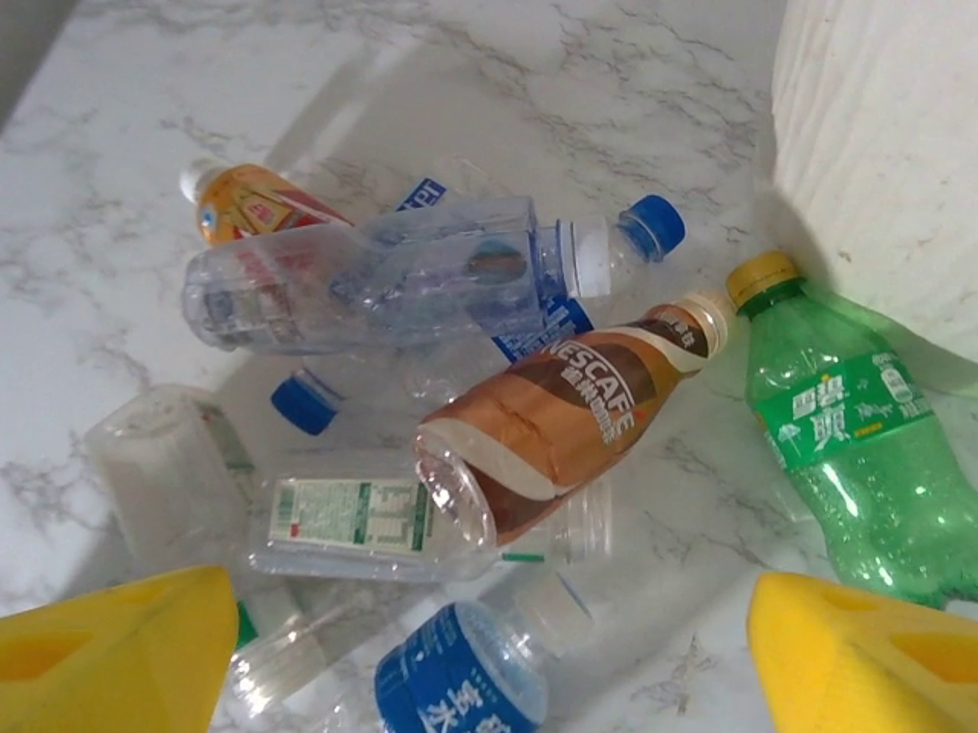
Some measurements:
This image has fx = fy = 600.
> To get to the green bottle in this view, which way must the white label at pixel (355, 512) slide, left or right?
right
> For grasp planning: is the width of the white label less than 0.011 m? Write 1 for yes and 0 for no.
0
